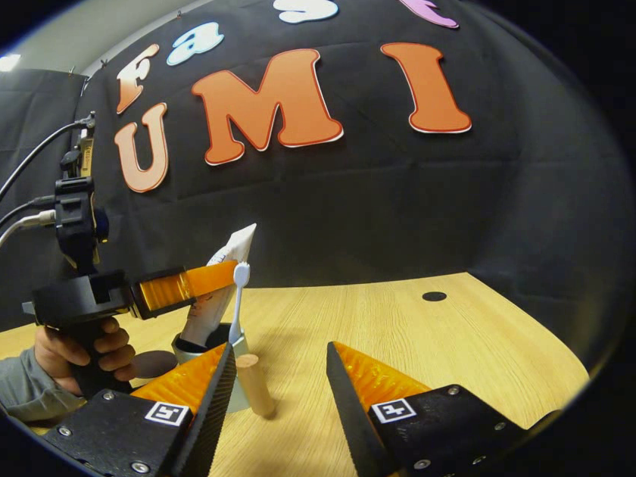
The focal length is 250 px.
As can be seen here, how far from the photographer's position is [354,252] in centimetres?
62.2

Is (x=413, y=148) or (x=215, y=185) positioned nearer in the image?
(x=413, y=148)

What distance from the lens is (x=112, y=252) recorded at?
2.538ft

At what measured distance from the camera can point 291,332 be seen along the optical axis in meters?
0.406

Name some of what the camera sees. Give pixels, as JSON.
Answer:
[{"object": "cup", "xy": [183, 356]}]

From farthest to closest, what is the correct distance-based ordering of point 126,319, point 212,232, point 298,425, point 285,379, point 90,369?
point 212,232
point 126,319
point 285,379
point 298,425
point 90,369

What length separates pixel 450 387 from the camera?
72 mm

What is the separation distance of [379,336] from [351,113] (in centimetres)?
53.4

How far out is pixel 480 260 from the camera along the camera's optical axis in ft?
1.825

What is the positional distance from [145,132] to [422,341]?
0.963 m

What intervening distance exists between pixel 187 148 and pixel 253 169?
229 mm

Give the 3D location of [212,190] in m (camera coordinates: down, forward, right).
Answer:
(-0.157, 0.623, -0.292)

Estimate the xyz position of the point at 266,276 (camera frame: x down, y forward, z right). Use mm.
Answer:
(126, 683, -148)

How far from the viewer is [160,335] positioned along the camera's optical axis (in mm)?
381

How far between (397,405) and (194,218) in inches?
28.71

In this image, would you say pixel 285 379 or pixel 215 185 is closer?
pixel 285 379

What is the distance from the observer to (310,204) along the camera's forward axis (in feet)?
1.973

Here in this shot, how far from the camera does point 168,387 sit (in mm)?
74
